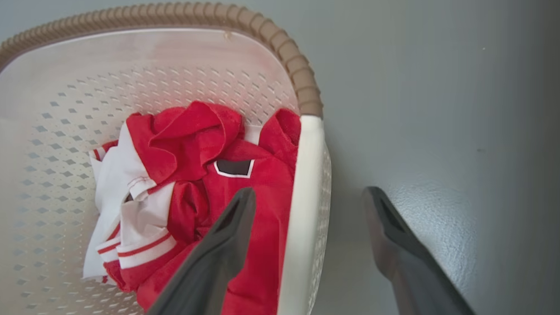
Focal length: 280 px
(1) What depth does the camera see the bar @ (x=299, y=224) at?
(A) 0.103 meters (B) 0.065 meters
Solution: (A) 0.103 meters
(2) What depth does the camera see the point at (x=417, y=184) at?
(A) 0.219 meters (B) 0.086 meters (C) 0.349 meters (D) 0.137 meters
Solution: (A) 0.219 meters
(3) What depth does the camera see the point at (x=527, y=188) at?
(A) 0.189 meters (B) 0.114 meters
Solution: (A) 0.189 meters
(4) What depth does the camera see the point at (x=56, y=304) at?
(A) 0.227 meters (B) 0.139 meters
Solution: (A) 0.227 meters
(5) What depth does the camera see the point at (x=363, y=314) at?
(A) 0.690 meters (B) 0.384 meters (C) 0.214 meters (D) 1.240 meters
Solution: (C) 0.214 meters
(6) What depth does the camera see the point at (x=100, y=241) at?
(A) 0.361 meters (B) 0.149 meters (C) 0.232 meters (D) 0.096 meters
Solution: (C) 0.232 meters
